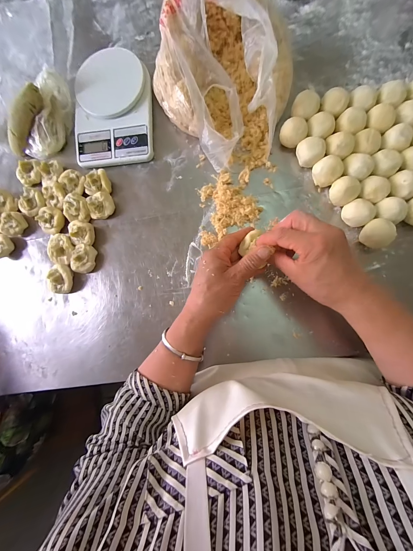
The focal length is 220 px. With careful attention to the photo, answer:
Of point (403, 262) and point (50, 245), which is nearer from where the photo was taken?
point (403, 262)

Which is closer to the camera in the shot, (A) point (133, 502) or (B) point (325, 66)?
(A) point (133, 502)

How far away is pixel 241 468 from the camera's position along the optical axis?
0.588 ft

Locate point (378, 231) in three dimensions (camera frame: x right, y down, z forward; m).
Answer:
(0.257, -0.066, 0.334)

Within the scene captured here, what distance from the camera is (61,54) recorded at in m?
0.47

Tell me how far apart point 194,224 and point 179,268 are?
0.279ft

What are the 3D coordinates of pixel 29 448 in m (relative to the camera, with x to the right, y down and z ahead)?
(-0.405, 0.395, 0.513)

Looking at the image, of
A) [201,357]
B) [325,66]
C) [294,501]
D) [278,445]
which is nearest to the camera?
[294,501]

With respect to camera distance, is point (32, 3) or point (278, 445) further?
point (32, 3)

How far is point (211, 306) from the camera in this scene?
0.28m

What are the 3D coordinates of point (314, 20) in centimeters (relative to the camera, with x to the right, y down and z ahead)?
(20.2, -47.7, 41.9)

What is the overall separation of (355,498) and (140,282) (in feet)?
1.21

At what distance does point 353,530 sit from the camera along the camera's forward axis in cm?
14.3

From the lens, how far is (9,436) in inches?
18.53

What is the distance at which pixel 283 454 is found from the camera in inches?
7.49

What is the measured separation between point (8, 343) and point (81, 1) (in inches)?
28.99

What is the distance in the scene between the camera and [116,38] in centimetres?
46.4

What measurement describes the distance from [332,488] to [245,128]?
47.8 centimetres

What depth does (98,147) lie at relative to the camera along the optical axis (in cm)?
43.0

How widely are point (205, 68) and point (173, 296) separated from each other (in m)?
0.37

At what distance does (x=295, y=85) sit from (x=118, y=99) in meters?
0.33

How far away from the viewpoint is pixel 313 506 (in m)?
0.16

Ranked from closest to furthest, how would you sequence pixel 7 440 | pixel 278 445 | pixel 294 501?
pixel 294 501, pixel 278 445, pixel 7 440
